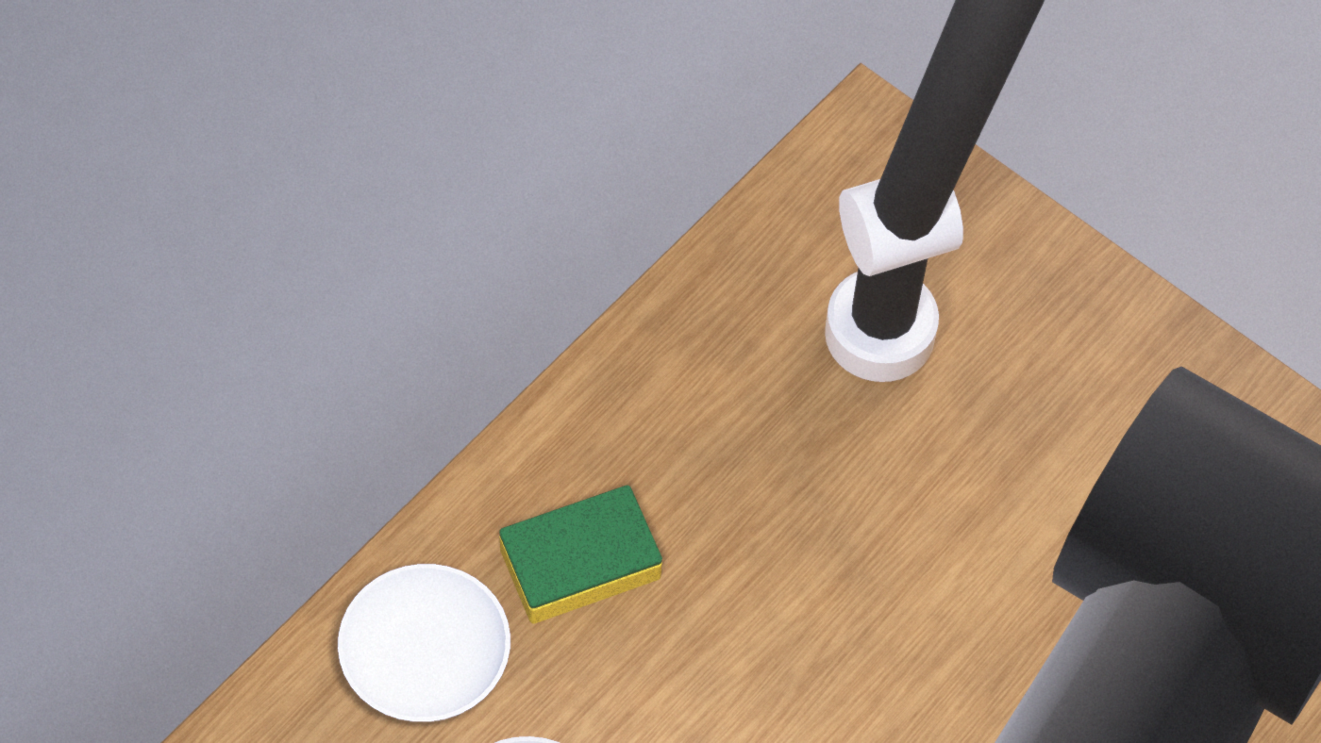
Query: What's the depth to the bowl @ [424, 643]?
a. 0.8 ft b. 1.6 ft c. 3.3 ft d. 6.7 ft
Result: d
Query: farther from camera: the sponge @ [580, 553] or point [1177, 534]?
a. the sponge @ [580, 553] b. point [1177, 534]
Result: a
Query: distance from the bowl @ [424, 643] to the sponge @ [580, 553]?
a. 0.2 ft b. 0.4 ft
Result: b
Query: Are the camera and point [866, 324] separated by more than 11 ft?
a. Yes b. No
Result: b
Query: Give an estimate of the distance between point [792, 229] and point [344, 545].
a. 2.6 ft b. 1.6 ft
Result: a
